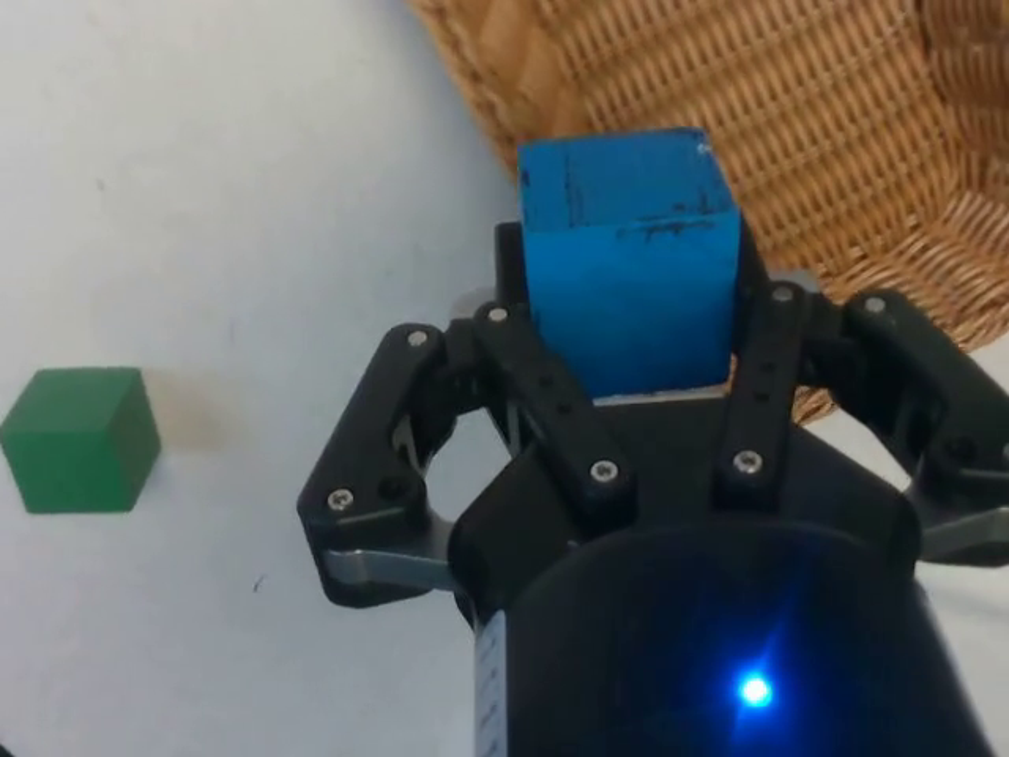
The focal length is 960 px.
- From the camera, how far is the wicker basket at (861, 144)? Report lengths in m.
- 0.392 m.
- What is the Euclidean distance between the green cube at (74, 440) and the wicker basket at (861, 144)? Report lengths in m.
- 0.359 m.
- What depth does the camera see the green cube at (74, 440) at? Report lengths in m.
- 0.429 m.
